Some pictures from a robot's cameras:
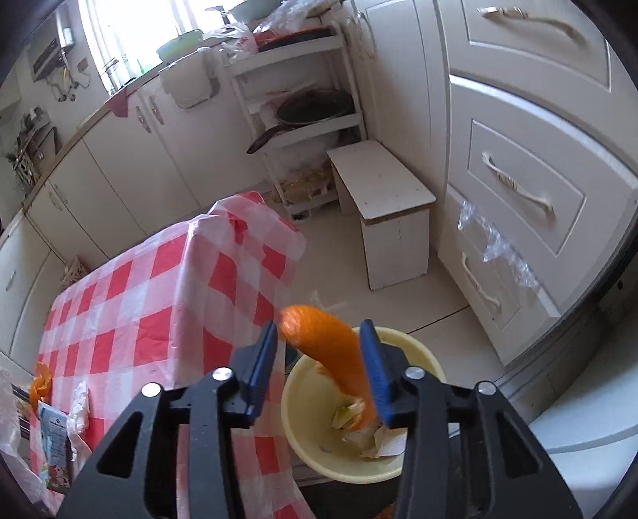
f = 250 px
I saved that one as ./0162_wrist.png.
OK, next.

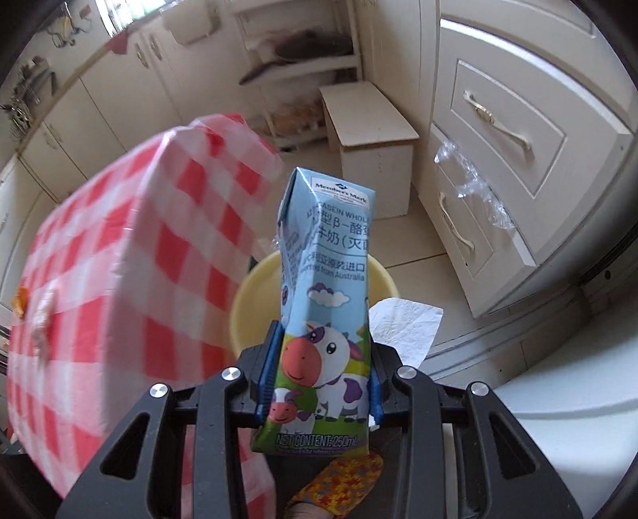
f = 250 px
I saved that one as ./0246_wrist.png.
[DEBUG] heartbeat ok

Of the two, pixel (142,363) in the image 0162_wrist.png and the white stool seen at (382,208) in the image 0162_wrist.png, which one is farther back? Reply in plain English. Comparing how far pixel (142,363) in the image 0162_wrist.png and the white stool seen at (382,208) in the image 0162_wrist.png are from the camera, the farther is the white stool seen at (382,208) in the image 0162_wrist.png.
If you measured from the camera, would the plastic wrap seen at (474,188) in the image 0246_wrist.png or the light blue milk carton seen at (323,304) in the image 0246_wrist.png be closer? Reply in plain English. In the depth comparison of the plastic wrap seen at (474,188) in the image 0246_wrist.png and the light blue milk carton seen at (323,304) in the image 0246_wrist.png, the closer one is the light blue milk carton.
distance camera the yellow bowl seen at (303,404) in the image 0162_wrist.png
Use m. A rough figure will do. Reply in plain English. The yellow bowl seen at (303,404) in the image 0162_wrist.png has a depth from the camera of 0.33 m.
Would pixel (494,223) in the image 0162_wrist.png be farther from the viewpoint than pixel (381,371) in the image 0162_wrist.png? Yes
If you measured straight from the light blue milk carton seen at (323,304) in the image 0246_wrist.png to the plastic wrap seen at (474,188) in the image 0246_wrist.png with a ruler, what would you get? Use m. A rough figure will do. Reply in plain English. Taking depth into account, the light blue milk carton seen at (323,304) in the image 0246_wrist.png and the plastic wrap seen at (474,188) in the image 0246_wrist.png are 0.35 m apart.
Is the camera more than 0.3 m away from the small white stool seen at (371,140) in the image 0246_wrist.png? Yes
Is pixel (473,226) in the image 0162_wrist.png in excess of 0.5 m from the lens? No
